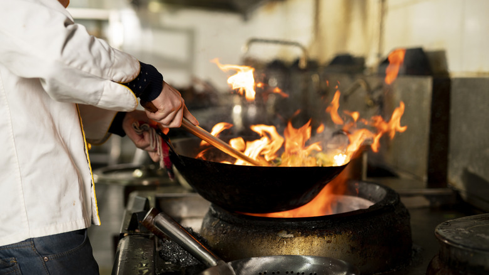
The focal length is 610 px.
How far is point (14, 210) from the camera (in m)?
1.08
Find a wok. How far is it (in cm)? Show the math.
Pixel: (248, 181)
Edge pixels: (174, 167), (318, 192)
Apparent size = √((318 - 174)² + (192 - 167)²) = 146 px
Physical size ≈ 28.0 cm
Depth = focal length · physical size / apparent size = 610 · 28.0 / 146 = 117.0 cm
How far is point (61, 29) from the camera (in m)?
1.01
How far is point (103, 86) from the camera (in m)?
1.05
